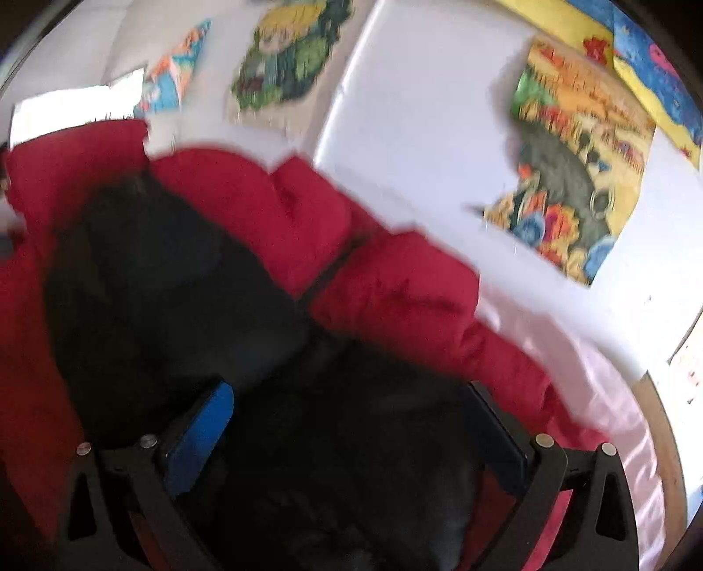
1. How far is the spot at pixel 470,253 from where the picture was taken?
Seen from the camera, the spot at pixel 470,253 lies at a depth of 38.2 cm.
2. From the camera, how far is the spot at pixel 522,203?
Along the camera's viewing axis, the spot at pixel 522,203 is 31.2 cm out.
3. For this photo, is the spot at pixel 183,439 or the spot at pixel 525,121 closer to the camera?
Comparing the spot at pixel 183,439 with the spot at pixel 525,121, the nearer to the camera is the spot at pixel 183,439.
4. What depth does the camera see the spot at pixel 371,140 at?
The camera's distance to the spot at pixel 371,140 comes out to 37.8 cm.
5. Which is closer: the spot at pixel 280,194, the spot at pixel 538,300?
Of the spot at pixel 538,300 and the spot at pixel 280,194, the one nearer the lens is the spot at pixel 280,194.
